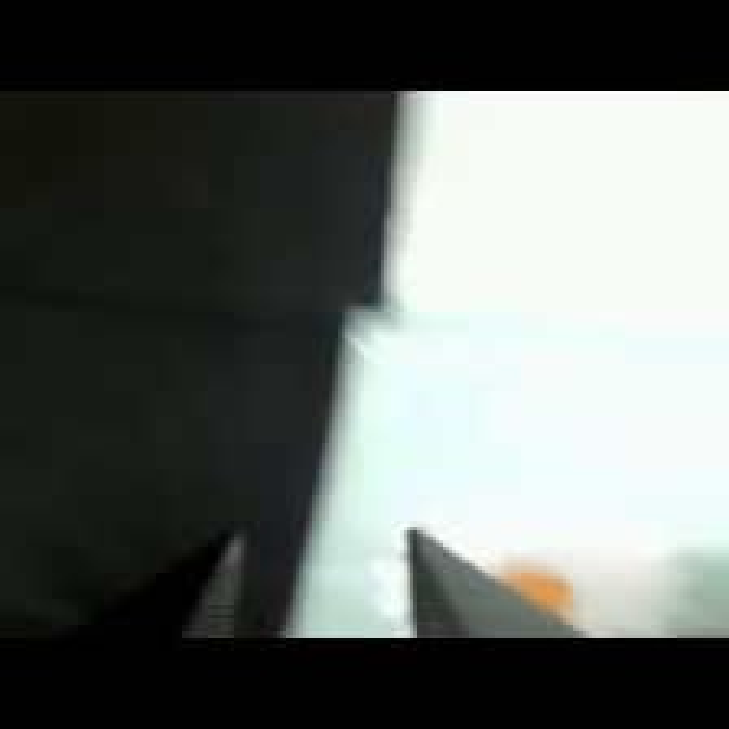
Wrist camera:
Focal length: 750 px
Q: Work out how far the surface at column 21, row 431 is from the camera's viewpoint.
A: 29.3 centimeters
Q: What's the depth to the surface at column 401, row 206?
A: 21.7 centimeters
Q: Is the surface at column 685, row 597 out past 66 centimeters from the camera? Return a boolean.
A: False
Q: What's the camera depth reading for the surface at column 307, row 577?
A: 32.9 centimeters
Q: Let me check the distance from the surface at column 388, row 288 to the surface at column 275, row 606.
A: 17.4 centimeters
Q: Taking 30 centimeters as the threshold, is the surface at column 388, row 288 beyond it from the camera? Return a boolean.
A: False
